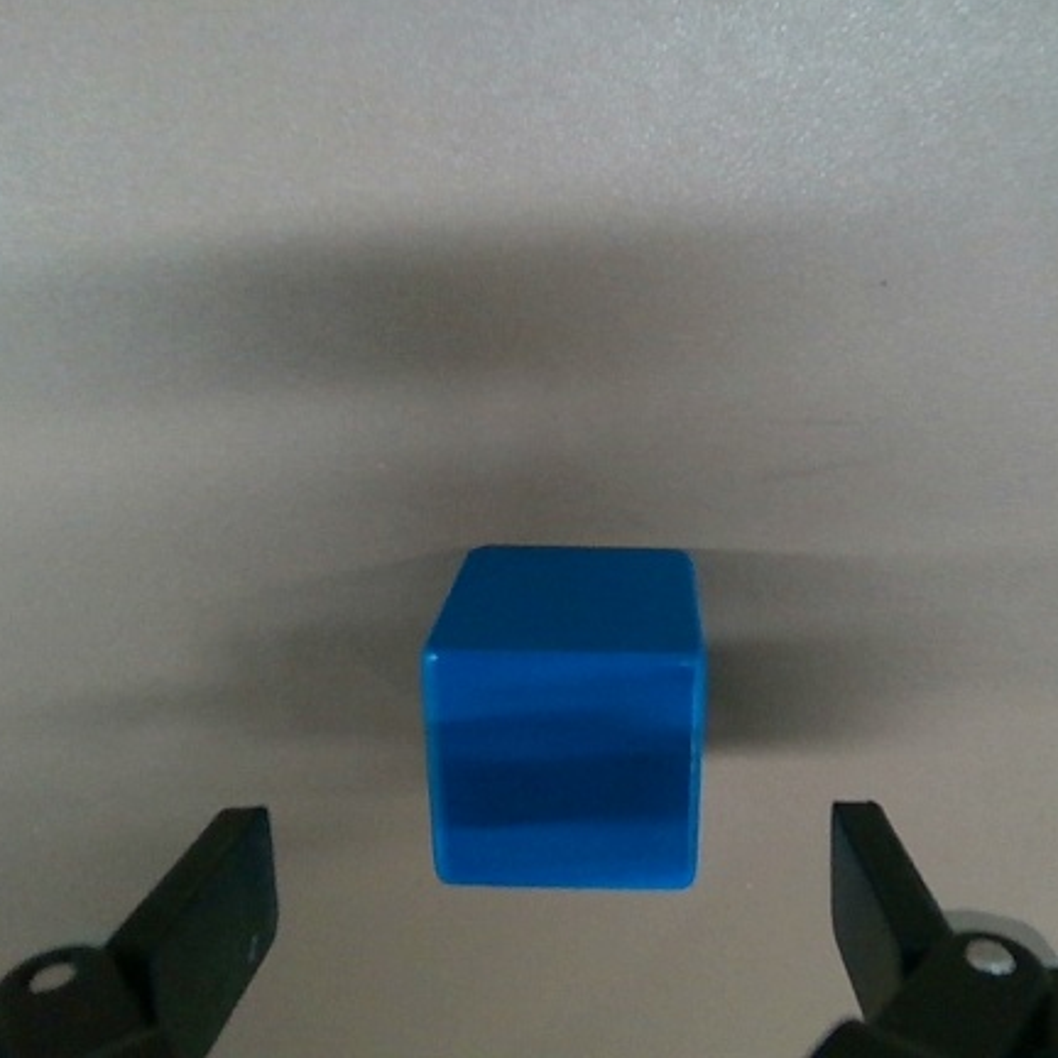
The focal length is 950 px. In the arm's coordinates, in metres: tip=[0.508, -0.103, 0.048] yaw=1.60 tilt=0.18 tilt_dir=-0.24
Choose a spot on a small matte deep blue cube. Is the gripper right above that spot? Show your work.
Small matte deep blue cube: at (564, 652)
Going straight down, the gripper lands at: (558, 786)
Gap right in the image ≈ 0.002 m
Gap up in the image ≈ 0.026 m
Image right, in the arm's axes = (cos(yaw), sin(yaw)) = (cos(1.60), sin(1.60)) = (-0.029, 1.000)
Image up, in the arm's axes = (-sin(yaw), cos(yaw)) = (-1.000, -0.029)
Move = gap right · image right + gap up · image up = 0.002 · (-0.029, 1.000) + 0.026 · (-1.000, -0.029) = (-0.026, 0.001) m
New position = tip + move = (0.508, -0.103) + (-0.026, 0.001) = (0.482, -0.102) m
Distance to move = √((-0.026)² + 0.001²) = 0.026 m
Lined up (within 0.02 m)? 0.026 ≥ 0.02, so no
